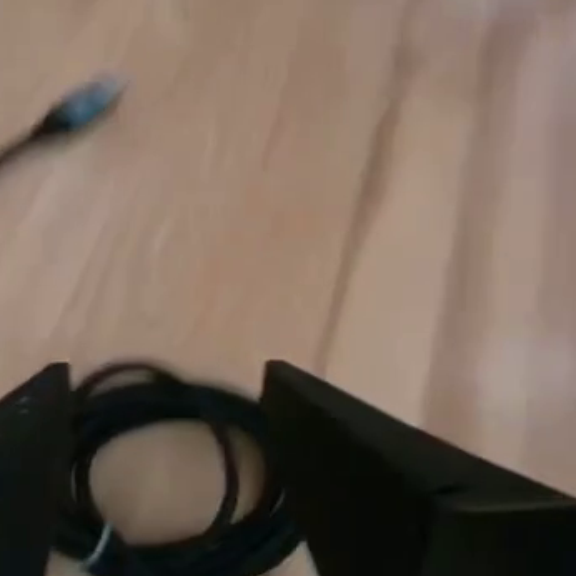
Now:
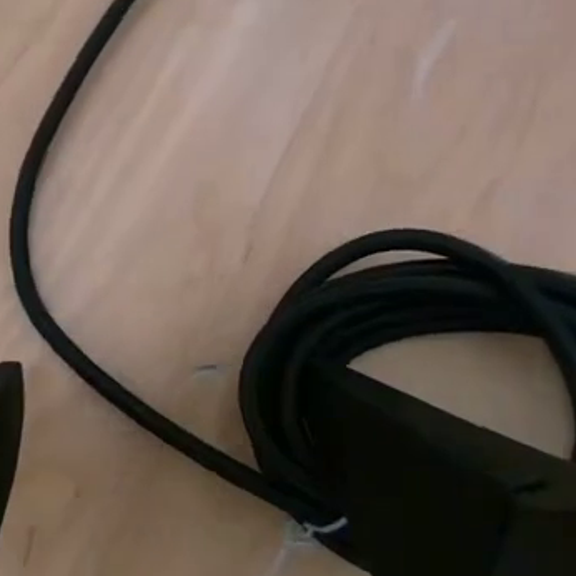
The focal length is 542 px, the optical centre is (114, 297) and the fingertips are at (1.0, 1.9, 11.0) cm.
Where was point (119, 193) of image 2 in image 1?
out of view
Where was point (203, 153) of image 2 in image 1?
[12, 306]
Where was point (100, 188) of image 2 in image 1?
out of view
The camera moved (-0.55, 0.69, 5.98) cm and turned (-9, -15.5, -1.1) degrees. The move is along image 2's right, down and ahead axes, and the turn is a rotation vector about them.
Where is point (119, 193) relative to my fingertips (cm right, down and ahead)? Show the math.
In image 1: out of view, so can't triangulate
Depth by eye ≈ 12.6 cm
Right of the camera = (x - centre x) × depth / focal length = (119 - 114) × 12.6 / 542 = 0.1 cm
Down from the camera = (y - centre y) × depth / focal length = (193 - 297) × 12.6 / 542 = -2.4 cm
Offset = (right, down, depth) - fingertips = (0.1, -2.4, 12.6) - (1.0, 1.9, 11.0) = (-0.9, -4.3, 1.6) cm
Between the fingers? no
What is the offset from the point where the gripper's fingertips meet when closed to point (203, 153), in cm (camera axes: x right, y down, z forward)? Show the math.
In image 1: (12, 306)
Lens distortion: small
With the camera's turn undone = (12, 306) rotated by (9, 15.5, 1.1) degrees = (161, 220)
Disparity in y = 220 - 153 = 67 px
Pixels from centre = 220 - 297 = -77 px
Depth = (focal length × move down - pixels from centre × move ahead) / disparity = (542 × 0.69 - (-77) × 5.98) / 67 = (373.98 - (-460.46)) / 67 = 834.44 / 67 = 12.5 cm
Right of the camera = (x - centre x) × depth / focal length = (203 - 114) × 12.5 / 542 = 2.1 cm
Down from the camera = (y - centre y) × depth / focal length = (153 - 297) × 12.5 / 542 = -3.3 cm
Offset = (right, down, depth) - fingertips = (2.1, -3.3, 12.5) - (1.0, 1.9, 11.0) = (1.1, -5.2, 1.5) cm
Between the fingers? no
